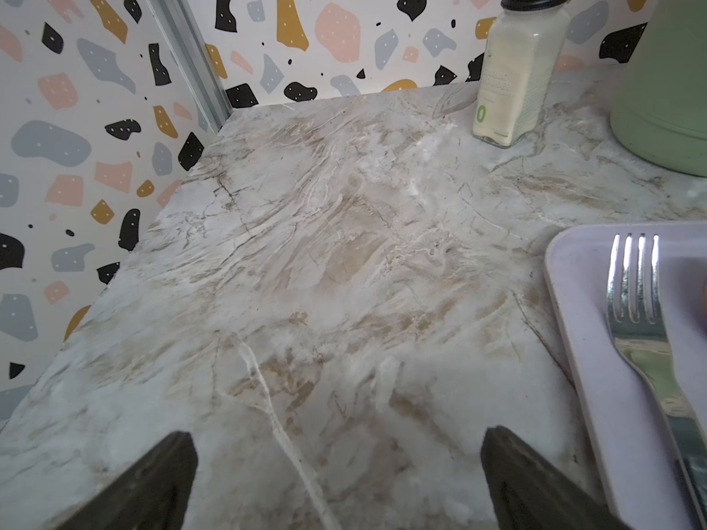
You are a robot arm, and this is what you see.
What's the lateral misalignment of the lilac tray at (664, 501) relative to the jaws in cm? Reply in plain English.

My estimate is 12.9 centimetres right.

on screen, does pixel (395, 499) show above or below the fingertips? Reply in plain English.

In the 2D image, pixel (395, 499) is below the fingertips.

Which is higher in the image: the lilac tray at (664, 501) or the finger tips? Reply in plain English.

The finger tips are higher in the image.

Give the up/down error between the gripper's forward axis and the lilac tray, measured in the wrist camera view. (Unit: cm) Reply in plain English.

That's 4.1 centimetres down, gripper frame.

